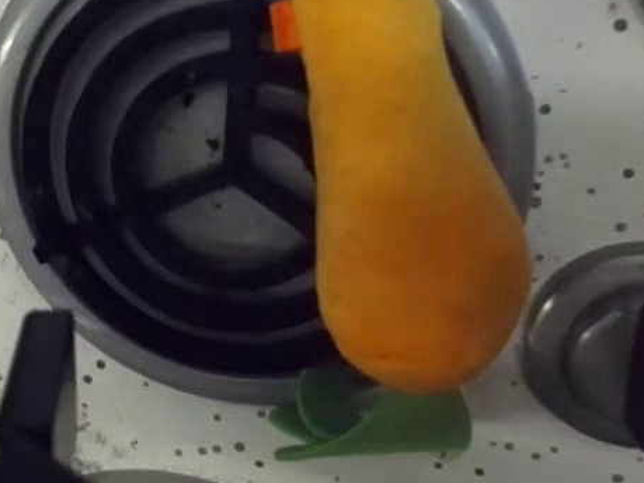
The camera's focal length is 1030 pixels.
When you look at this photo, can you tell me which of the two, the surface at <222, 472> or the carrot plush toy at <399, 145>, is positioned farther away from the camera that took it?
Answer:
The surface at <222, 472>
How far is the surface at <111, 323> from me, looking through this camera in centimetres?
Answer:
About 26.5 centimetres
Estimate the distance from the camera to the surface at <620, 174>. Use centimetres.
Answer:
About 23.9 centimetres
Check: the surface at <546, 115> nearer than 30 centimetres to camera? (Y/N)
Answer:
Y
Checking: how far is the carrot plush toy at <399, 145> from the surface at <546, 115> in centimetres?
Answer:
About 6.2 centimetres
